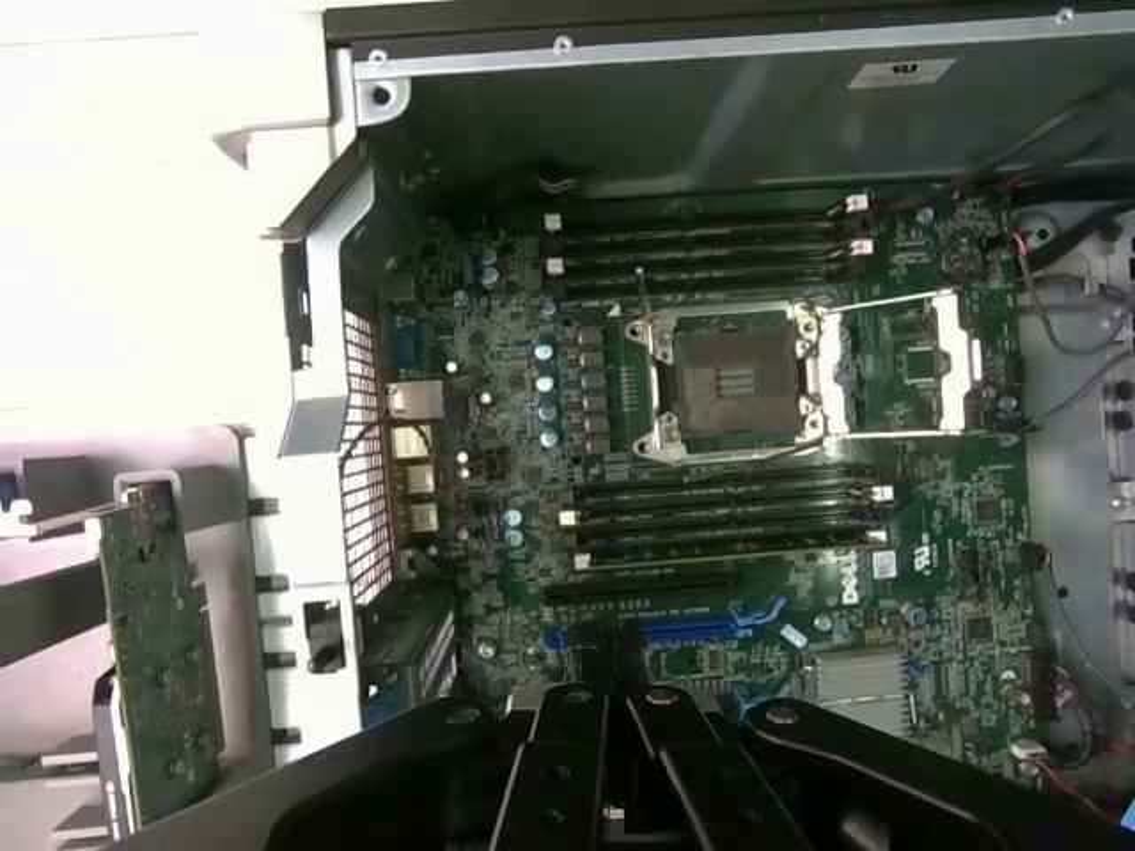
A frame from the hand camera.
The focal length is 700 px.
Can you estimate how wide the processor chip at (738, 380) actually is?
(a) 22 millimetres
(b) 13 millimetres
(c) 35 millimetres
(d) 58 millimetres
d
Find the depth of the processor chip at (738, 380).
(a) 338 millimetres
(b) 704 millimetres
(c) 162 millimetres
a
